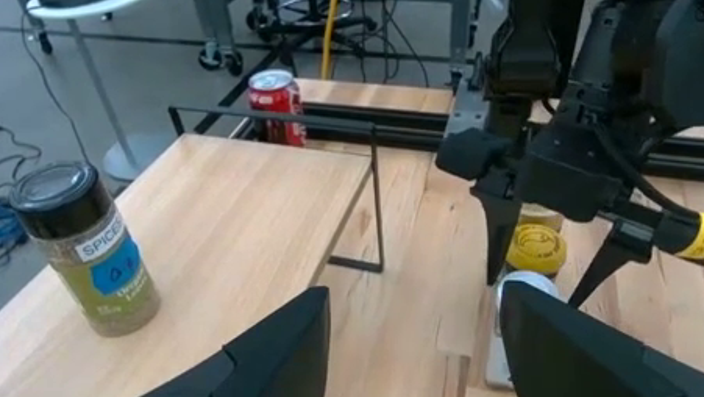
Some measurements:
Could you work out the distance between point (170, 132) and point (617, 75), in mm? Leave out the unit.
2225
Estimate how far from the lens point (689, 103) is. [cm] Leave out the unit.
23.5
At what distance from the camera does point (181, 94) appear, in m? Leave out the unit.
2.609
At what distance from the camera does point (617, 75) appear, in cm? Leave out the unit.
29.0
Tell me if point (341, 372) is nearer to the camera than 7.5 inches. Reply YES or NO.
NO.
